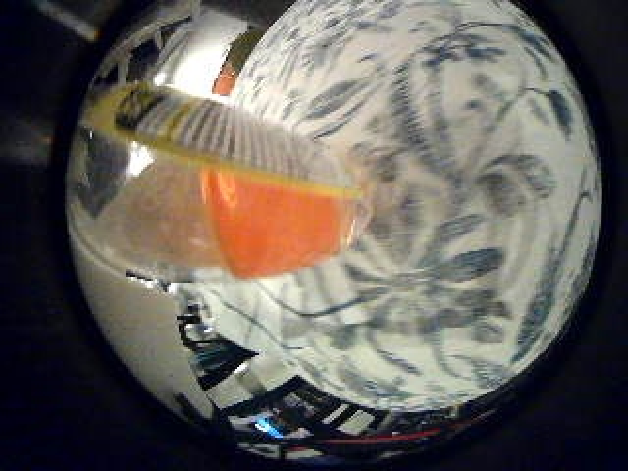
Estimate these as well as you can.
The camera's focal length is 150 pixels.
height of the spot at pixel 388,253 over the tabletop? 0.0 centimetres
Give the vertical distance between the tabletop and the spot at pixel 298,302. 1.8 centimetres
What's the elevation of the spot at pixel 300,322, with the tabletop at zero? 2.0 centimetres
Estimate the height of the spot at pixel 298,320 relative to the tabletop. 2.0 centimetres
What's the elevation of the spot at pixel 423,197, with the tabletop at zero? 0.0 centimetres
